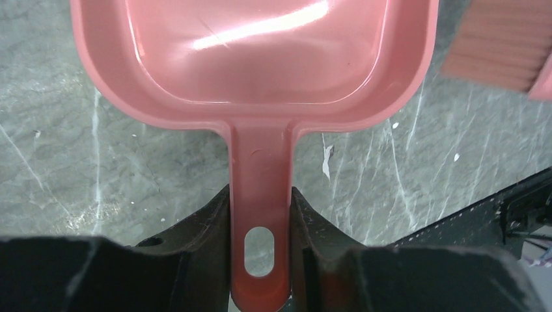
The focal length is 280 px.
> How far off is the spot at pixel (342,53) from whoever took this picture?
0.135 metres or so.
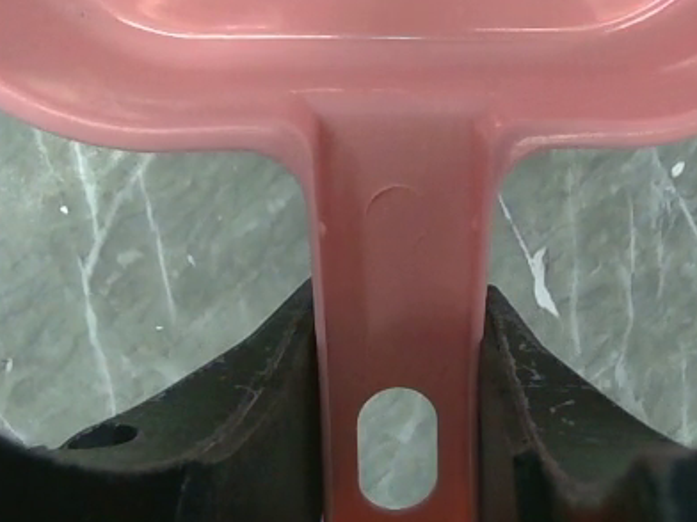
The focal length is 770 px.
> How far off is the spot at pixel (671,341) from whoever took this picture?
0.354 metres or so.
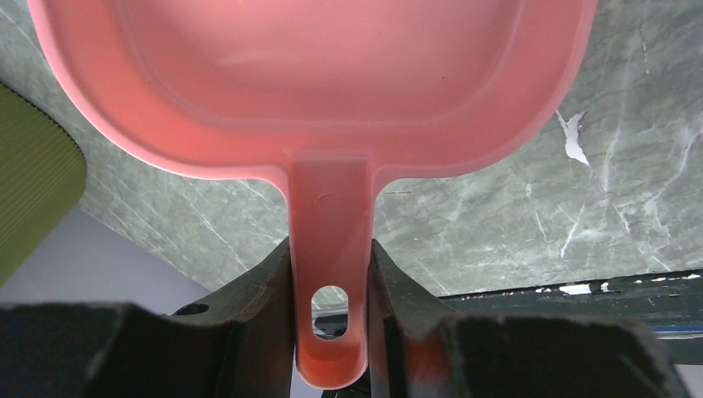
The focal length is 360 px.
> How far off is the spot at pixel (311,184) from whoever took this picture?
0.107 metres or so.
